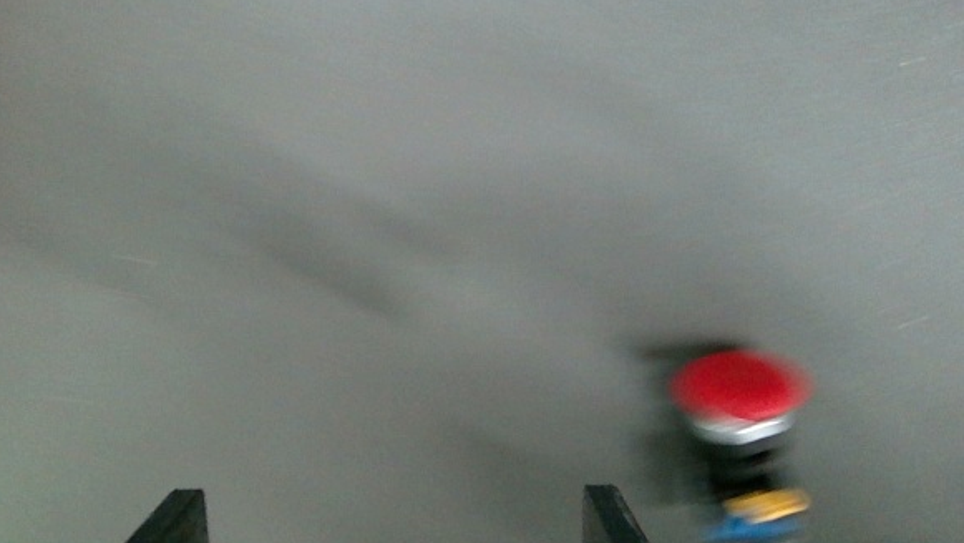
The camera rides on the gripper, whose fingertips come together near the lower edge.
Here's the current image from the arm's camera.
> What forward distance along the gripper's pointing direction separates the fingertips from the red button at (740, 422) (cm)? Return JSON.
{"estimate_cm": 5.3}
> Is the gripper more to the left than the red button at (740, 422) is? Return JSON.
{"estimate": true}
> From the camera's perspective on the wrist, up or down to point at the red button at (740, 422)? Return JSON.
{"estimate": "up"}
